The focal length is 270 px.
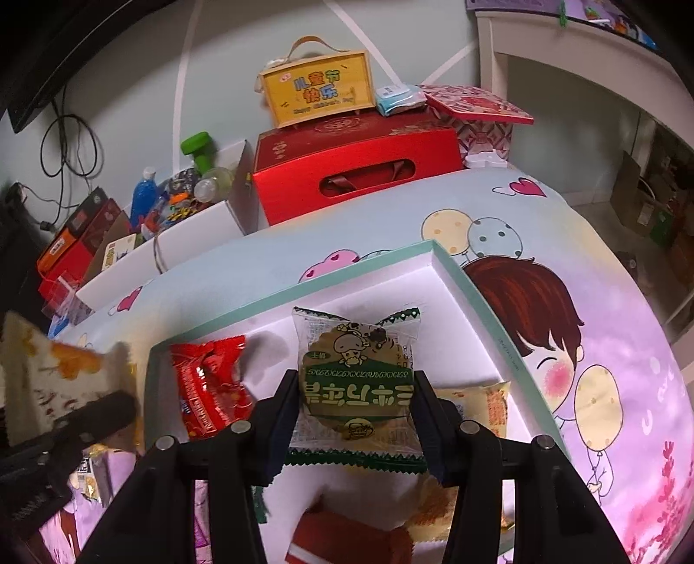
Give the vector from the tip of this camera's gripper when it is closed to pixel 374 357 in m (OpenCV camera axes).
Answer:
(0.008, -0.015, -0.019)

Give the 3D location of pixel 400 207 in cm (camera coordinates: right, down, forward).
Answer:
(5.6, -11.4, 28.9)

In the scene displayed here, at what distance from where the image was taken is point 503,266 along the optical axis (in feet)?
0.68

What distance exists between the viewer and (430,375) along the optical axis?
17.8 centimetres

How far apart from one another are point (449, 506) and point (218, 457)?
0.353ft

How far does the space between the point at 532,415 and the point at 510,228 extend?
0.602 feet

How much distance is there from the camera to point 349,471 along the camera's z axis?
15.0 centimetres

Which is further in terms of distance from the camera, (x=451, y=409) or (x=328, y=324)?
(x=328, y=324)

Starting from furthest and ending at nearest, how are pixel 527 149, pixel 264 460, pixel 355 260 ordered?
1. pixel 527 149
2. pixel 355 260
3. pixel 264 460

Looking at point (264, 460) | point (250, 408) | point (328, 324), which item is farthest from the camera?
point (250, 408)

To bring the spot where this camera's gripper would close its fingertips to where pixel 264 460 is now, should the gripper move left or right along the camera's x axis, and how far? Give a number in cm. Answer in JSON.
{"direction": "left", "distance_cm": 2.7}

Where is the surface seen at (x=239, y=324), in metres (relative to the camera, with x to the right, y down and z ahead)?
(-0.099, 0.016, 0.220)

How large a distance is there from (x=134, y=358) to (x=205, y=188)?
28.3 cm

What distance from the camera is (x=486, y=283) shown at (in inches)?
7.96

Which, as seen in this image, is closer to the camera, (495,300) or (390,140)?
(495,300)

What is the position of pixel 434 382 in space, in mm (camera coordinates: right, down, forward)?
(57, 53, 174)

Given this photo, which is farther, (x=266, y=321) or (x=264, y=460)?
(x=266, y=321)

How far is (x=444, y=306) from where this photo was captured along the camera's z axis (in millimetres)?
207

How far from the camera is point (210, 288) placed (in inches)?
10.93

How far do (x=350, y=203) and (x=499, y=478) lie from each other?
1.043 ft

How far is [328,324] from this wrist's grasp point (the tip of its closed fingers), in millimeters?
32

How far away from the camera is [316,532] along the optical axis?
0.10 metres

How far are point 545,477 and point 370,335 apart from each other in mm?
89

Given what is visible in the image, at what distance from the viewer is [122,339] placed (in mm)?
259

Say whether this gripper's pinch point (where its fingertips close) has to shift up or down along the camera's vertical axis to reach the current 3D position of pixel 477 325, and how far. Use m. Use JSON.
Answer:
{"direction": "up", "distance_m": 0.022}

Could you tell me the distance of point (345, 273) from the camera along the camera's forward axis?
0.22m

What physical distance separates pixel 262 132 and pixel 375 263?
480 millimetres
